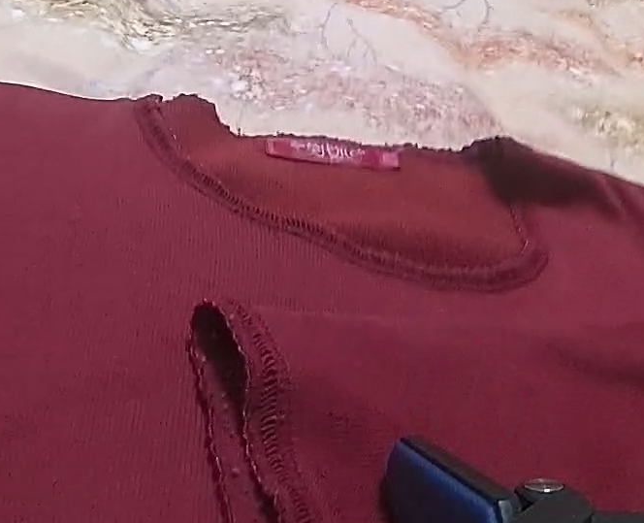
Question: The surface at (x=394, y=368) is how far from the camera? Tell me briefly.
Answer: The surface at (x=394, y=368) appears at a camera distance of 188 millimeters.

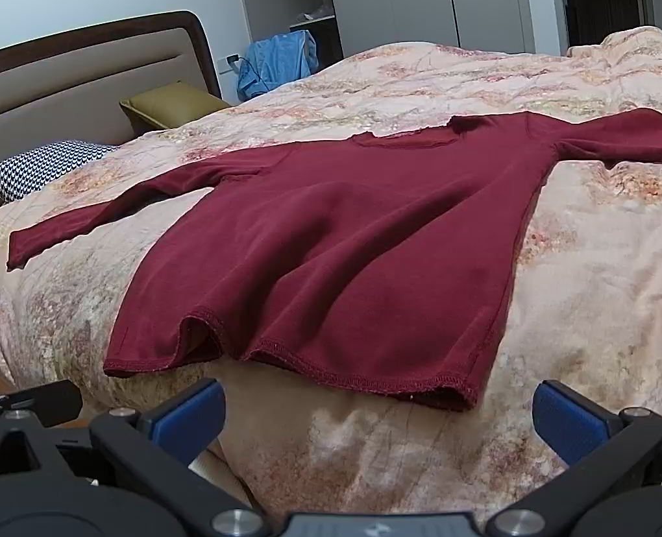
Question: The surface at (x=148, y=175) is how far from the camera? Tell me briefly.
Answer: The surface at (x=148, y=175) appears at a camera distance of 853 millimeters.

